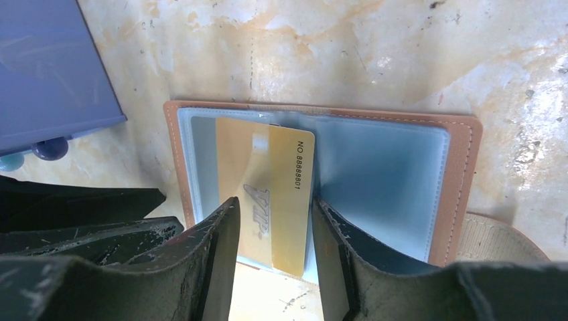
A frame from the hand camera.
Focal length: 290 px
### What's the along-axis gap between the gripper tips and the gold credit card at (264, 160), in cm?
1.5

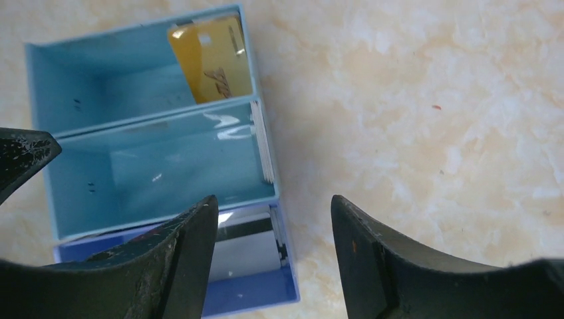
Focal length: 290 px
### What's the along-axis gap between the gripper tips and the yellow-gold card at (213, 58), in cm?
13.0

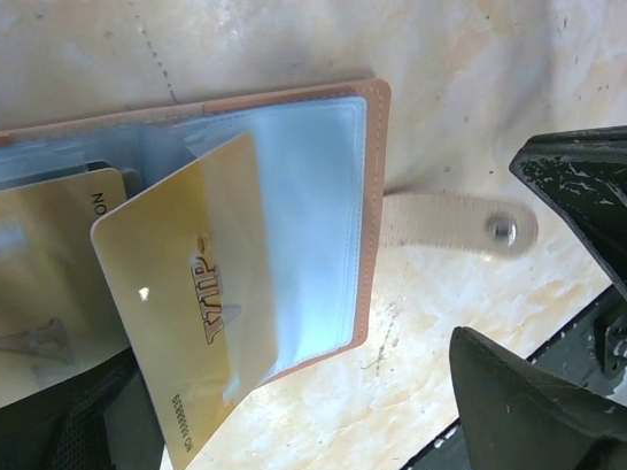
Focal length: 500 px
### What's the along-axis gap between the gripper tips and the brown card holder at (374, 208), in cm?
5.0

